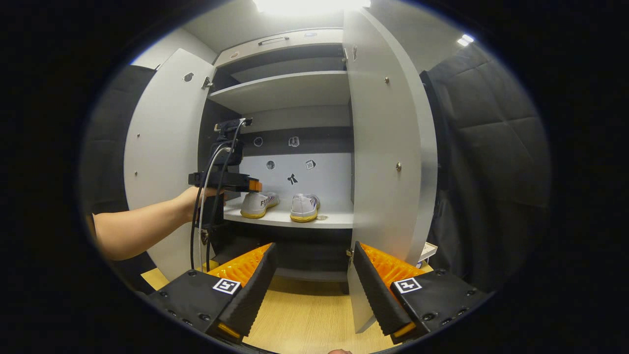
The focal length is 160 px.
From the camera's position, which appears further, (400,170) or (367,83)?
(367,83)

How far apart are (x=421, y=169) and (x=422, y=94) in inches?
2.44

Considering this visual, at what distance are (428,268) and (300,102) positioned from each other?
0.99 m

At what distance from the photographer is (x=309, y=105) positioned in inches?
22.92

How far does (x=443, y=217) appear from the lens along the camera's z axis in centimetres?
73.6

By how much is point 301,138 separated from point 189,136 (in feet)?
1.38

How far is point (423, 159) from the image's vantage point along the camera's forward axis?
83 mm

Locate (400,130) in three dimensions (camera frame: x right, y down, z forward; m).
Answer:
(0.069, -0.046, 0.108)

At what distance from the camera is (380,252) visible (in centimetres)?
11.5

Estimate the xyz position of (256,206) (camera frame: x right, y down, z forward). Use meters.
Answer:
(-0.156, 0.076, 0.389)

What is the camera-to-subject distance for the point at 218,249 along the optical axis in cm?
43.2

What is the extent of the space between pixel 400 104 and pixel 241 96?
0.53 metres

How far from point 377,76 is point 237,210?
0.50 m

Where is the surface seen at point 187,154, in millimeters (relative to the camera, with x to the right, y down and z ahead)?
(-364, -84, 334)

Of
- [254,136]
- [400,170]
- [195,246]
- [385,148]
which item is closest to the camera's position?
[400,170]

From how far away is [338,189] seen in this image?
0.62 meters

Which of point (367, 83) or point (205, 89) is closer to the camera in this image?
point (367, 83)

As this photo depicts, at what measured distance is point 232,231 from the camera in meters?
0.56

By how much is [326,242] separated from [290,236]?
0.15 meters

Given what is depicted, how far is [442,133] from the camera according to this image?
71.2 cm

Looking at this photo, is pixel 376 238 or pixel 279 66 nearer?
pixel 376 238

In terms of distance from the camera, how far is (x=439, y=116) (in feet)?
2.25

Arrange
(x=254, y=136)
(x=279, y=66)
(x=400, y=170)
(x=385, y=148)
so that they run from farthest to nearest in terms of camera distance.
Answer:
(x=254, y=136)
(x=279, y=66)
(x=385, y=148)
(x=400, y=170)
